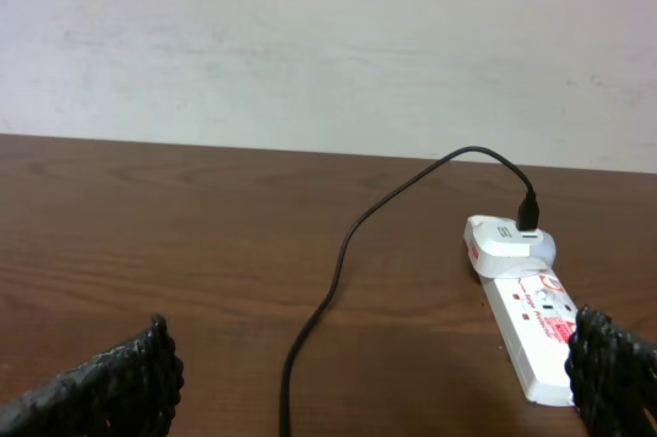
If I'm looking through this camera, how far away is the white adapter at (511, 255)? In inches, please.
13.0 inches

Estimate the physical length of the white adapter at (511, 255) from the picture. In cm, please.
15.3 centimetres

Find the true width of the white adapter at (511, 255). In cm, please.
6.3 centimetres

